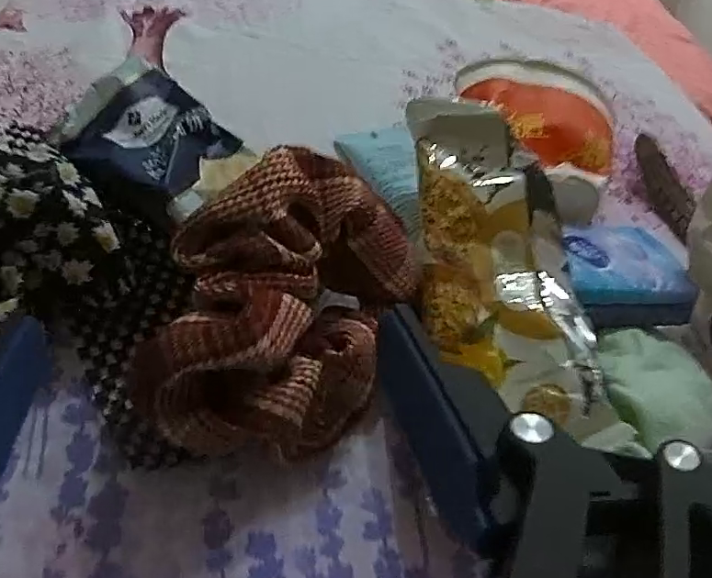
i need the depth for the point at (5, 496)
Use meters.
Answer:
0.125 meters
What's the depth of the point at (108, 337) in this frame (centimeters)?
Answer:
16.3 centimeters
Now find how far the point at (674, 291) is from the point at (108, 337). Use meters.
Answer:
0.206 meters
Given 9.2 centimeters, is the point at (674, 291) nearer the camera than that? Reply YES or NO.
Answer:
NO
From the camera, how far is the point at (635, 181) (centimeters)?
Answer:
29.2 centimeters
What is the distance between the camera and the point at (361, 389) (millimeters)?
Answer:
149 millimeters
